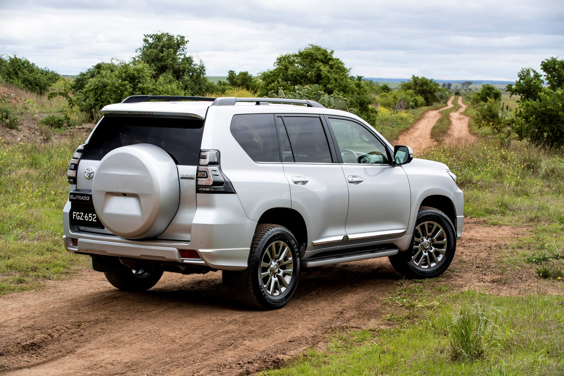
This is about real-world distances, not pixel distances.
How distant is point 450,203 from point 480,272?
39.6 inches

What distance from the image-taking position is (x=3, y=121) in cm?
1673

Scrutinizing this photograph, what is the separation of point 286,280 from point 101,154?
2.26m

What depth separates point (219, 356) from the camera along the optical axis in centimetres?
466

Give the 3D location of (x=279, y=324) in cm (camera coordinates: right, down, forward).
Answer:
(-2, 129, 549)

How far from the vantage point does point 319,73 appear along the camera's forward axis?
26984 mm

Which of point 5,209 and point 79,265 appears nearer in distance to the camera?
point 79,265

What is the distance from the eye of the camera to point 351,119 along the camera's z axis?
22.8ft

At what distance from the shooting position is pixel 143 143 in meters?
5.54

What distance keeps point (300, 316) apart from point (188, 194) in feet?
5.50

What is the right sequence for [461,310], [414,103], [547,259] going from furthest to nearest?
[414,103]
[547,259]
[461,310]

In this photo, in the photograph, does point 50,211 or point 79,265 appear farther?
point 50,211

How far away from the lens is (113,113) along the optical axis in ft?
19.2

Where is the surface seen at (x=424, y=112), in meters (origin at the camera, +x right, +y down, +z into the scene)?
(14.15, -7.53, 57.84)

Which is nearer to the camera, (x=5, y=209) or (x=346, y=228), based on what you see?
(x=346, y=228)

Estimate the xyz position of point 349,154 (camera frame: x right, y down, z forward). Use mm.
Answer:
(782, -389, 6801)

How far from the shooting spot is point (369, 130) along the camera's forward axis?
704 centimetres

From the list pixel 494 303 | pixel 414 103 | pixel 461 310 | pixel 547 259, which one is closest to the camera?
pixel 461 310

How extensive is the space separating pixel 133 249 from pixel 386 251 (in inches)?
121

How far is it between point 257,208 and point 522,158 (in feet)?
44.2

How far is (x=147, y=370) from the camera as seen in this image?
172 inches

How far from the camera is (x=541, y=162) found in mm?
16516

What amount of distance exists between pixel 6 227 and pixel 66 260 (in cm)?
161
